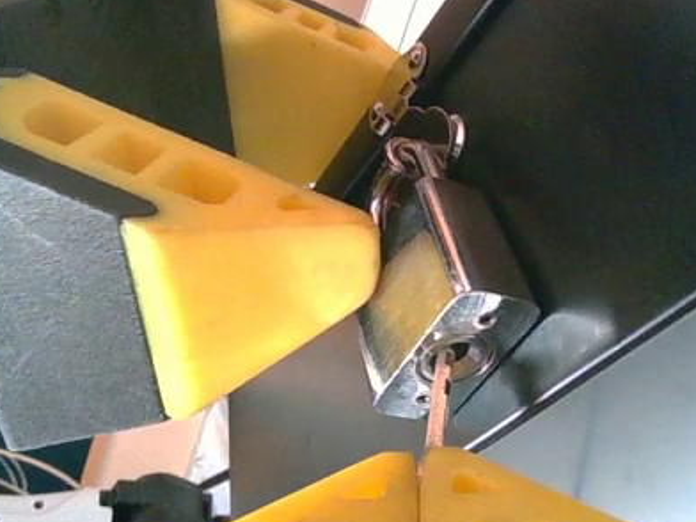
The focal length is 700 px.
Prompt: What's the range from the camera to the padlock at 455,267?
[A] 6.3 cm
[B] 2.4 cm
[C] 10.4 cm
[D] 3.9 cm
Response: C

Prompt: What's the range from the camera to the key at 437,409?
[A] 10.5 cm
[B] 15.0 cm
[C] 30.6 cm
[D] 21.4 cm
Response: A

Prompt: What's the range from the camera to pixel 457,173?
[A] 7.6 cm
[B] 4.2 cm
[C] 13.5 cm
[D] 2.4 cm
Response: C

Prompt: What's the range from the camera to pixel 482,139?
[A] 13.0 cm
[B] 7.1 cm
Response: A

Prompt: What's the range from the camera to pixel 86,231?
[A] 19.6 cm
[B] 85.5 cm
[C] 9.4 cm
[D] 41.0 cm
Response: C

Prompt: What's the range from the camera to pixel 270,109?
[A] 29.3 cm
[B] 18.3 cm
[C] 46.8 cm
Response: B

Prompt: I'd like the distance from the camera to pixel 467,144.
[A] 13.4 cm
[B] 7.7 cm
Response: A

Prompt: How far into the scene is pixel 613,25, counting from the camera?
[A] 14.7 cm
[B] 7.0 cm
[C] 10.1 cm
Response: C

